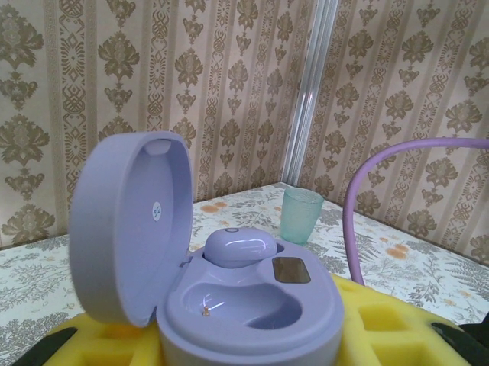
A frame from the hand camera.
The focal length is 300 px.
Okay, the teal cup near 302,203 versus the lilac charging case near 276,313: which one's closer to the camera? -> The lilac charging case.
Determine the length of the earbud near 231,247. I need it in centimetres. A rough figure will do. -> 2 centimetres.
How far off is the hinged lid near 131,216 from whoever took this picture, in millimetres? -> 68 millimetres.
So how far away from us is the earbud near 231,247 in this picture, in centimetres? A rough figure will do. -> 8 centimetres.
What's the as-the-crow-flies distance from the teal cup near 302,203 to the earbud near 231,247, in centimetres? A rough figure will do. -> 47 centimetres.
